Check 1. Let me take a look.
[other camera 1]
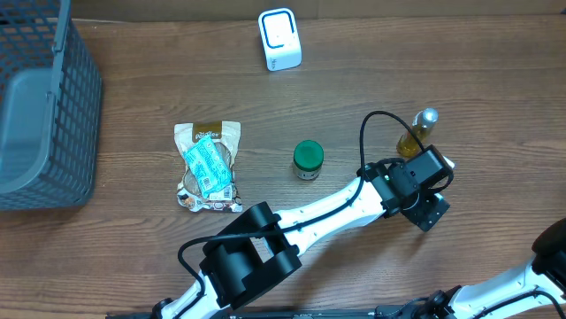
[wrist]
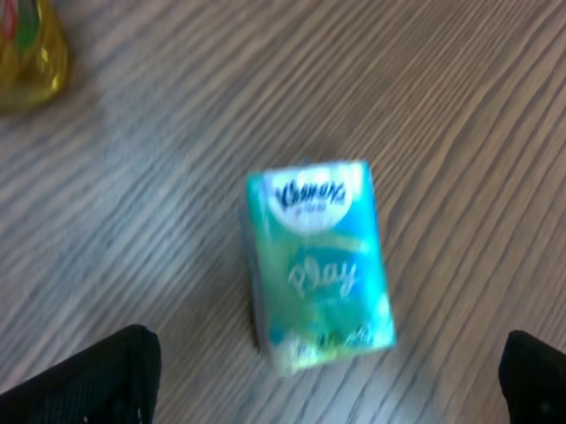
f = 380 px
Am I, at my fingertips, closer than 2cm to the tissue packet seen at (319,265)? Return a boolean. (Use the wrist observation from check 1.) false
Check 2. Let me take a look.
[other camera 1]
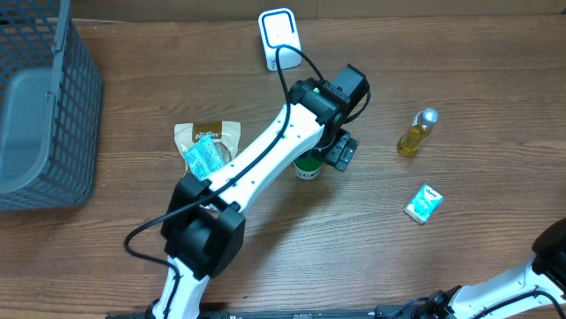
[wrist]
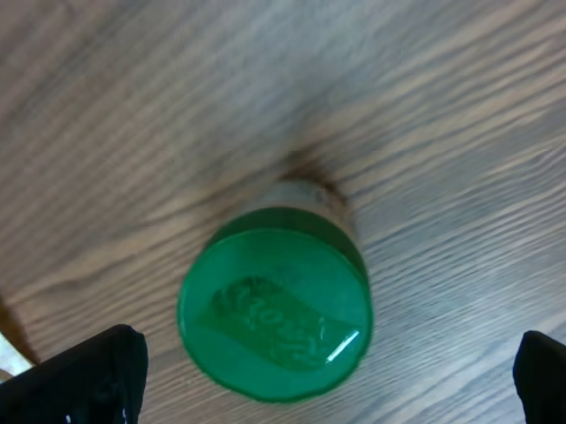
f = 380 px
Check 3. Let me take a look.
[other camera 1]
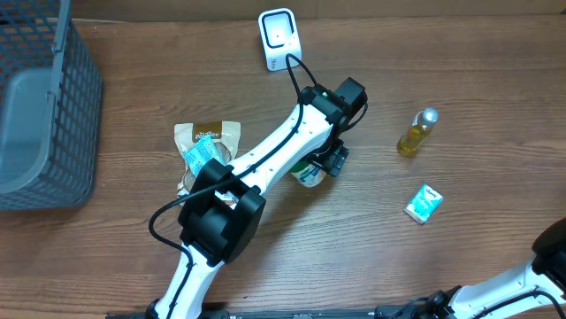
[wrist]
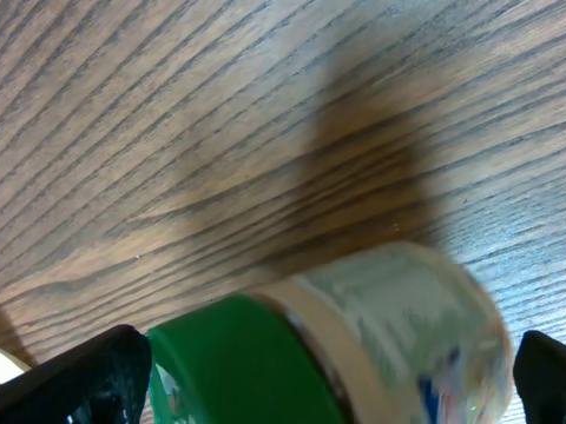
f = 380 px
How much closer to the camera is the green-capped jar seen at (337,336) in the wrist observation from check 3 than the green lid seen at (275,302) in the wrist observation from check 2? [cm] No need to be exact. 3
